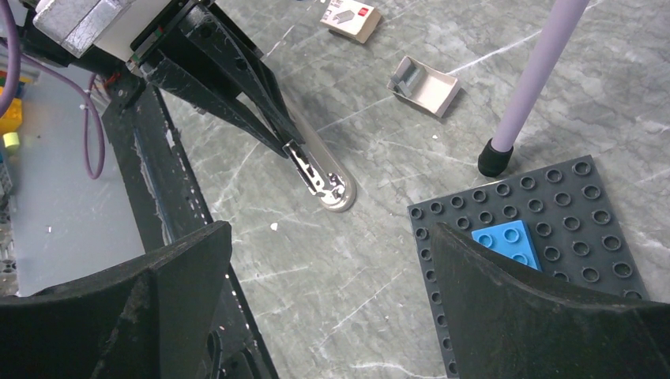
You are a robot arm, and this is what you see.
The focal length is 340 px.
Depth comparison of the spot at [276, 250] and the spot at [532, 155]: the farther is the spot at [276, 250].
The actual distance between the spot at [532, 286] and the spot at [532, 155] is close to 7.6 in.
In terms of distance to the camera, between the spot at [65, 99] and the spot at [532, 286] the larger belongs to the spot at [65, 99].
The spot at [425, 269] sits 10.3 in from the camera.
